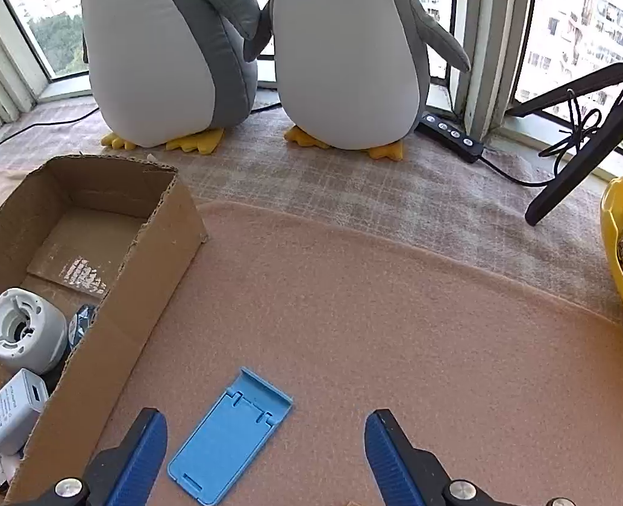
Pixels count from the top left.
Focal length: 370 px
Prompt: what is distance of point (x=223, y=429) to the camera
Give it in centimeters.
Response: 18.2 centimeters

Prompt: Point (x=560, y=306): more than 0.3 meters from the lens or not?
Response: no

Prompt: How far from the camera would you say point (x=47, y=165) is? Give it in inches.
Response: 10.1 inches

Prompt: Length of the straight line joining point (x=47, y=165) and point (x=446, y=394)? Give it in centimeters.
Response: 34.8 centimeters

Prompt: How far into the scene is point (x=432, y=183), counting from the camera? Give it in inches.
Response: 11.4 inches

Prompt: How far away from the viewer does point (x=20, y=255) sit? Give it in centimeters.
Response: 25.1 centimeters

